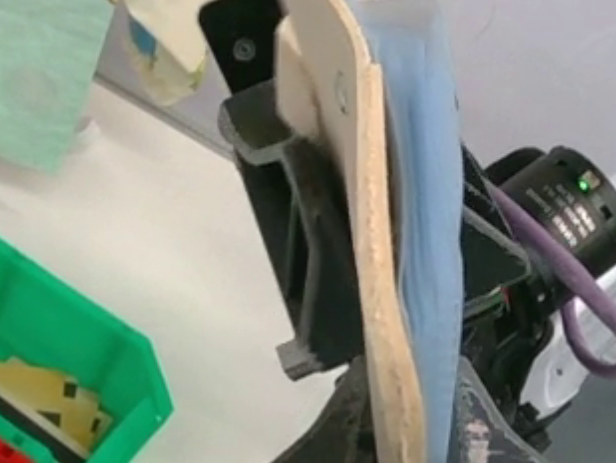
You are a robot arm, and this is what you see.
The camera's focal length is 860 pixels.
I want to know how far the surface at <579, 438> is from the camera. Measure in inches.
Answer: Looks like 33.0 in.
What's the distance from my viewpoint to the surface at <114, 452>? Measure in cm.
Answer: It's about 58.5 cm away.
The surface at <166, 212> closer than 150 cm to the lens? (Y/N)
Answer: Y
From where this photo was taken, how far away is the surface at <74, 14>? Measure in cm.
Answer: The depth is 61.8 cm.
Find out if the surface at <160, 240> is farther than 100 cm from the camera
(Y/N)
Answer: N
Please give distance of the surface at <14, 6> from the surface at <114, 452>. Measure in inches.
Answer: I get 12.0 in.
